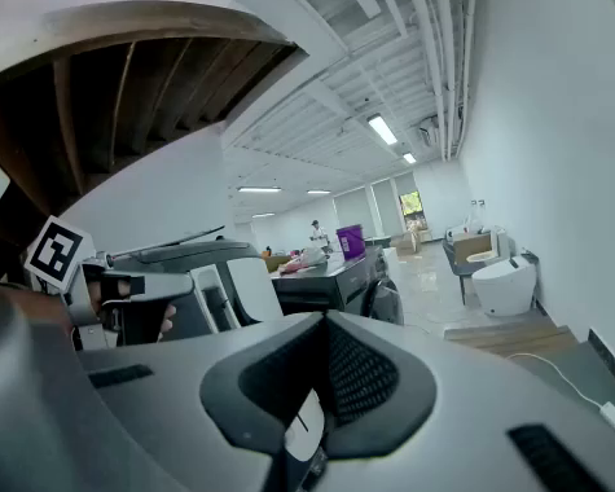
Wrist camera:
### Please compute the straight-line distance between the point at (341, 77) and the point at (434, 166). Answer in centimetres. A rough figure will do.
344 centimetres

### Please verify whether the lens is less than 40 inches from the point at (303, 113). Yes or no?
no

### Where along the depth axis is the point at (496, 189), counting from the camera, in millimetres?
1960 millimetres

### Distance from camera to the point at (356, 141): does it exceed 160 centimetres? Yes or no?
yes

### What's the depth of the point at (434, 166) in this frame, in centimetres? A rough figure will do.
380 centimetres

